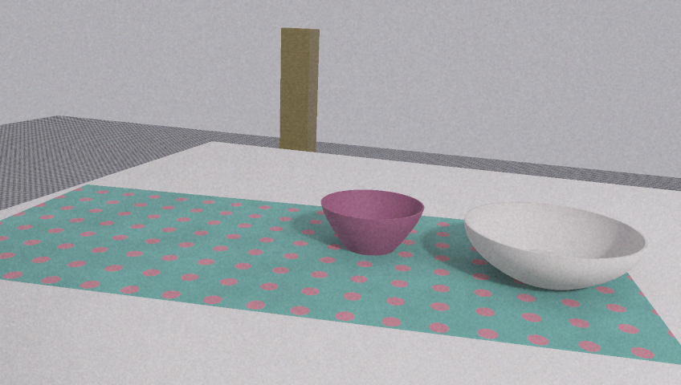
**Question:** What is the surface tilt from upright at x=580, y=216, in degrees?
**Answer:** roughly 12 degrees

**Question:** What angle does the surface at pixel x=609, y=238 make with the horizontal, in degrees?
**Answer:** roughly 56 degrees

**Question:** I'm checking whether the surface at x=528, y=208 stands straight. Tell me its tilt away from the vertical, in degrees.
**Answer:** roughly 12 degrees

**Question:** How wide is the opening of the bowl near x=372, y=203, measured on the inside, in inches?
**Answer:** roughly 3 in

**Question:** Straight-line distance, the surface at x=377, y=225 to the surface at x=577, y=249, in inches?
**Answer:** roughly 6 in

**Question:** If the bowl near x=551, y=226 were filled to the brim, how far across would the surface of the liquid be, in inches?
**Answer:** roughly 5 in

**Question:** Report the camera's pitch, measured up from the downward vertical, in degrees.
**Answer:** roughly 74 degrees

